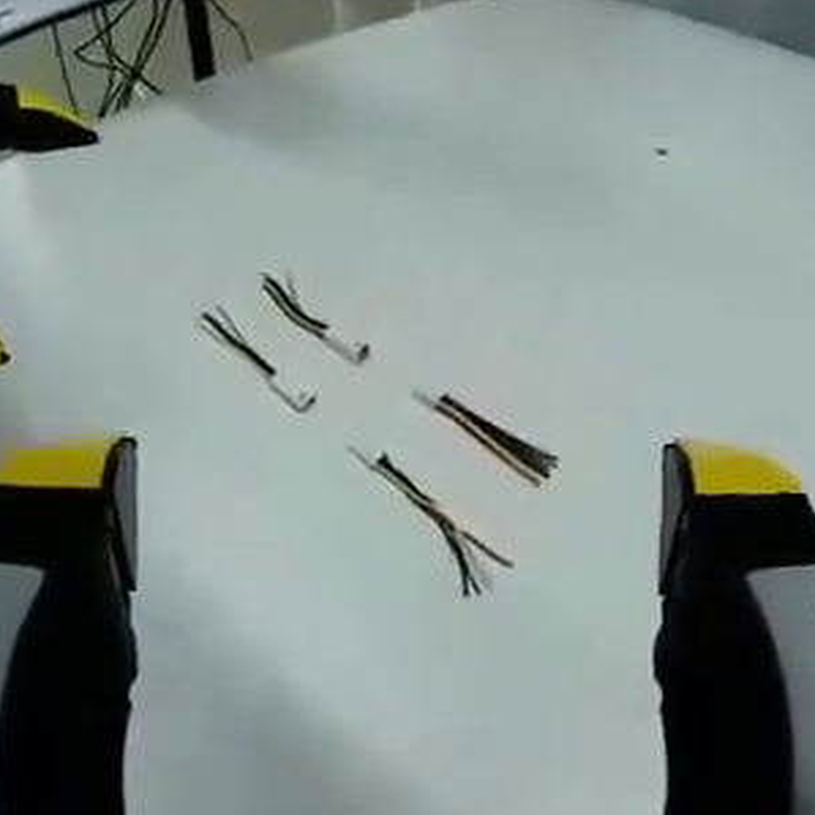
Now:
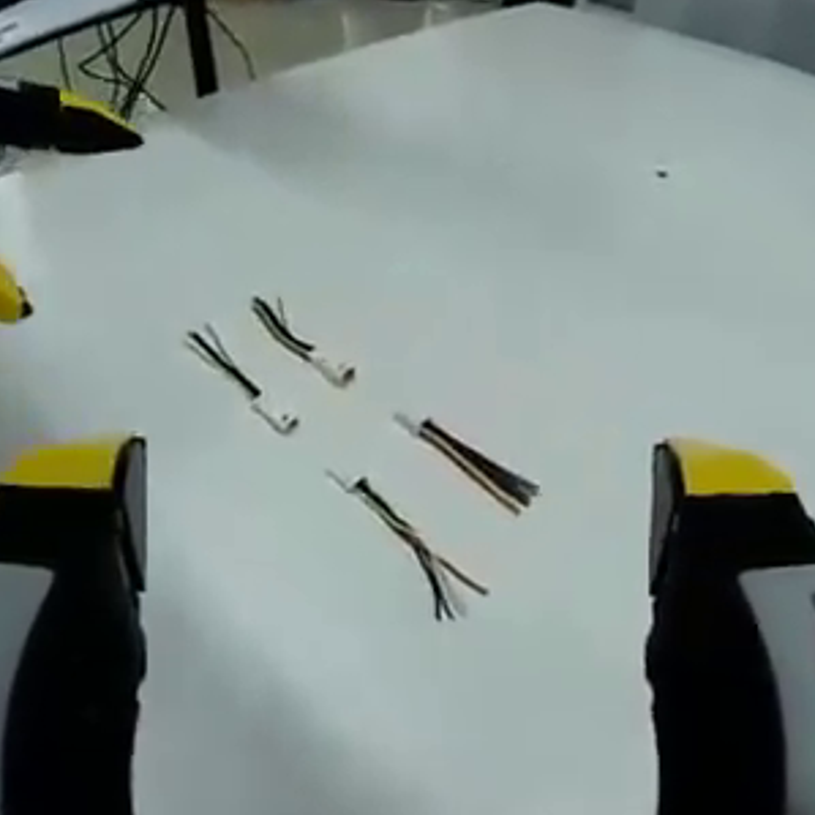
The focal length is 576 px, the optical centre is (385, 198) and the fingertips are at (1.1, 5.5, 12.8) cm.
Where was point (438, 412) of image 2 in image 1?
[453, 388]
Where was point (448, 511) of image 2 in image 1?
[468, 485]
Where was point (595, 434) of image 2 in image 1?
[605, 416]
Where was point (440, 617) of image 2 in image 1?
[467, 591]
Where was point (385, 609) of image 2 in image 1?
[404, 587]
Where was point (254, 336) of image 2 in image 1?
[267, 315]
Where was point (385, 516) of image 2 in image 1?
[408, 491]
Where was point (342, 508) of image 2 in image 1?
[363, 484]
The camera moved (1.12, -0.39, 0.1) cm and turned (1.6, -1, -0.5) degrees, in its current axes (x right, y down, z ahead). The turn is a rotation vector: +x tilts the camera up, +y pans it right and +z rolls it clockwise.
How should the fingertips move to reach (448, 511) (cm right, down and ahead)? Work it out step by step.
Match in image 1: (468, 485)
Lens distortion: significant, but it mostly cancels in the depth
With the camera's turn undone = (468, 485) rotated by (-1.6, 1, 0.5) degrees = (477, 507)
Parallax in x = 477 - 448 = 29 px
Pixels from centre = 477 - 385 = 92 px
Depth = (focal length * move right - pixels from centre * move ahead) / parallax = (576 * 1.12 - 92 * 0.1) / 29 = (645.12 - 9.2) / 29 = 635.92 / 29 = 21.9 cm
Right of the camera ≈ 2.7 cm
Down from the camera ≈ 13.4 cm
Offset = (right, down, depth) - fingertips = (2.7, 13.4, 21.9) - (1.1, 5.5, 12.8) = (1.6, 7.9, 9.1) cm
If I closed now, would that point be between the fingertips? no
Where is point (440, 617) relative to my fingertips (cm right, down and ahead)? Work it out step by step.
Match in image 1: (467, 591)
Lens distortion: too large to triangulate
Depth ≈ 18.3 cm
Right of the camera ≈ 2.2 cm
Down from the camera ≈ 16.6 cm
Offset = (right, down, depth) - fingertips = (2.2, 16.6, 18.3) - (1.1, 5.5, 12.8) = (1.1, 11.1, 5.5) cm
If I closed now, would that point be between the fingertips? no
